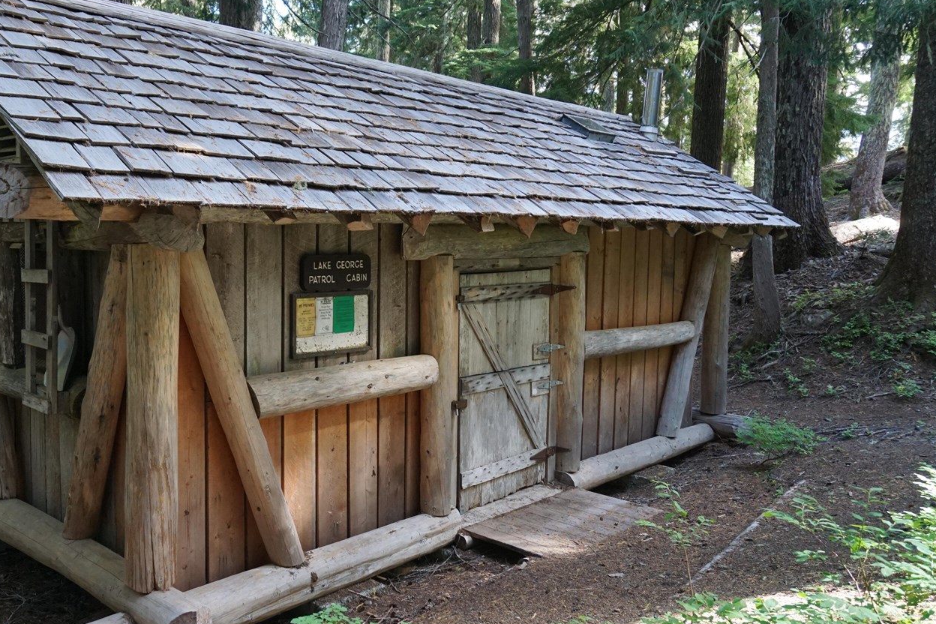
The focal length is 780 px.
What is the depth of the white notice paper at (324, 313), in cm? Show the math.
Edges: (324, 296), (324, 333)
Real span ≈ 24.2 cm
Span in the image = 333 - 296 = 37 px
Distance = focal length * real span / span in the image = 780 * 24.2 / 37 = 510.2 cm
